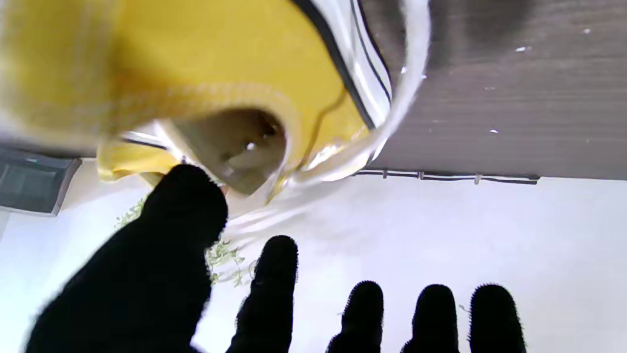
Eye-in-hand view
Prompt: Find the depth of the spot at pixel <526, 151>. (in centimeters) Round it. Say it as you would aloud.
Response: thirty centimetres

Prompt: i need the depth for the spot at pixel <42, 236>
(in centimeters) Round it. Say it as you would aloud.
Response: sixty-eight centimetres

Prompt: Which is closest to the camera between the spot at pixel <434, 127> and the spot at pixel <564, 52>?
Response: the spot at pixel <564, 52>

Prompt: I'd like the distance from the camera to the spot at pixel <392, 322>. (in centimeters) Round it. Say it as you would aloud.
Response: forty-two centimetres

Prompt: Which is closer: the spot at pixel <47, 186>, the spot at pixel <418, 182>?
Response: the spot at pixel <418, 182>

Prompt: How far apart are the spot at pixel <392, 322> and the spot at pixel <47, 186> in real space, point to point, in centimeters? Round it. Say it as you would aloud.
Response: seventy-three centimetres

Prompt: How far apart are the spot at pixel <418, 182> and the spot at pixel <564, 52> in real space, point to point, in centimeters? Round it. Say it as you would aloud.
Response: thirty-three centimetres

